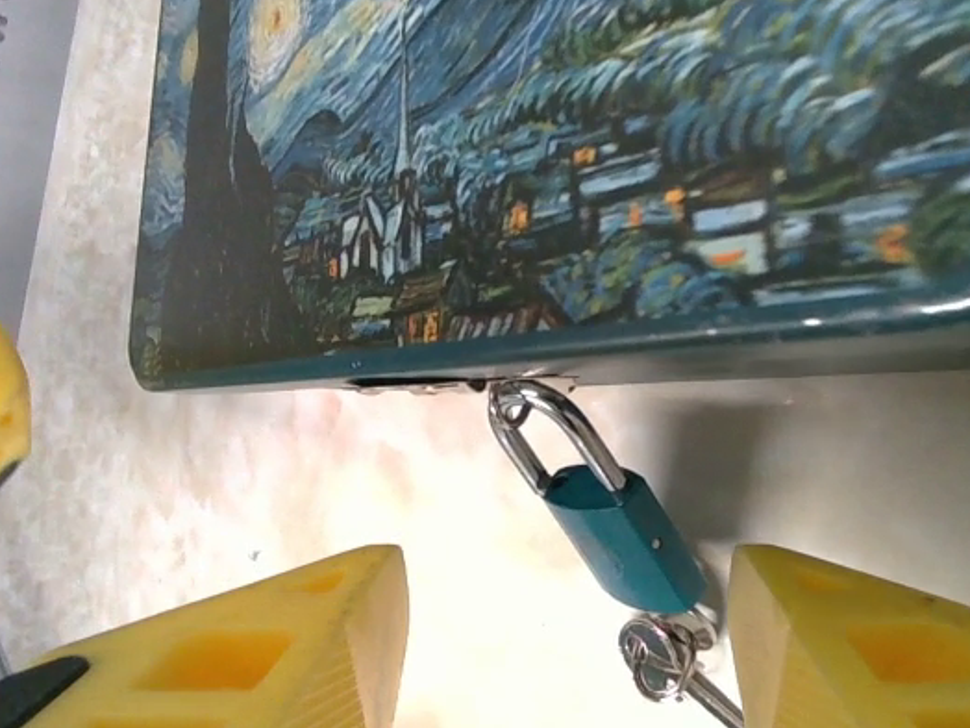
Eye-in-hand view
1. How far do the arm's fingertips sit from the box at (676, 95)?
6 centimeters
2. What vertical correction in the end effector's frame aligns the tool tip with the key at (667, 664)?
down by 5 centimeters
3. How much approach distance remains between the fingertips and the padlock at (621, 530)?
2 centimeters
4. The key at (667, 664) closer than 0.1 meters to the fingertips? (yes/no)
yes
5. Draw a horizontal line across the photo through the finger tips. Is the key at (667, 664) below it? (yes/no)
yes
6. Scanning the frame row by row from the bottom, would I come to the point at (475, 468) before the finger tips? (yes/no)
no
